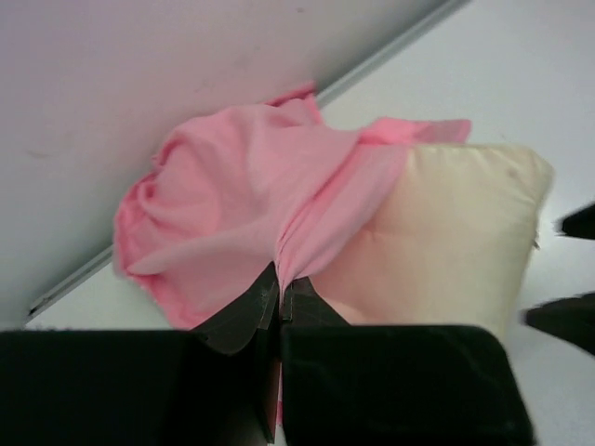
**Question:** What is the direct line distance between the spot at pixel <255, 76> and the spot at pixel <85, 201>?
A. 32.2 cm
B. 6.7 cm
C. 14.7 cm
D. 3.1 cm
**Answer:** A. 32.2 cm

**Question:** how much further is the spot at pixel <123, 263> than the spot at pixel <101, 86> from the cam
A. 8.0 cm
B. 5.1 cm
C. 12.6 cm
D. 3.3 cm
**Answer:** C. 12.6 cm

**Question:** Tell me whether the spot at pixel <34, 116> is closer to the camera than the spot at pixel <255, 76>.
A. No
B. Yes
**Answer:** B. Yes

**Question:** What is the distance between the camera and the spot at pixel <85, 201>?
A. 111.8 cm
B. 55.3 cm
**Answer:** B. 55.3 cm

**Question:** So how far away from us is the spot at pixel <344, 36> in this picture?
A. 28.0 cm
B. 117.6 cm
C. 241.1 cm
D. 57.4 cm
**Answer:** D. 57.4 cm

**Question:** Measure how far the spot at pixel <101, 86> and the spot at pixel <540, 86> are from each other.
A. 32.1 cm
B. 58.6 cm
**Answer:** B. 58.6 cm

